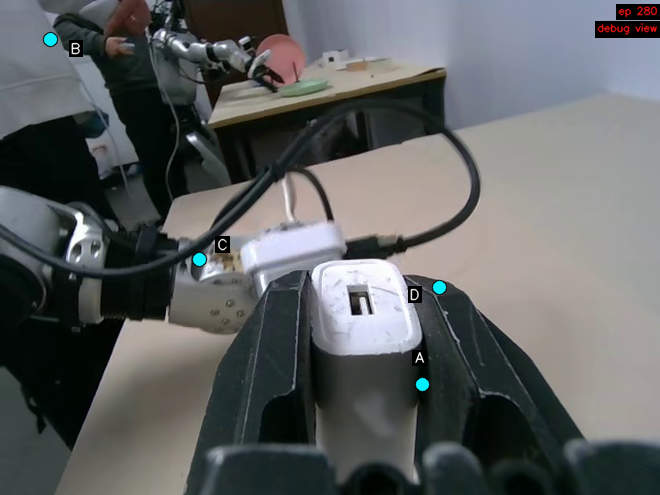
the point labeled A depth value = 0.08 metres
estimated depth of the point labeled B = 0.72 metres
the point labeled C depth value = 0.27 metres
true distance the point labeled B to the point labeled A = 0.91 metres
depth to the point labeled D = 0.08 metres
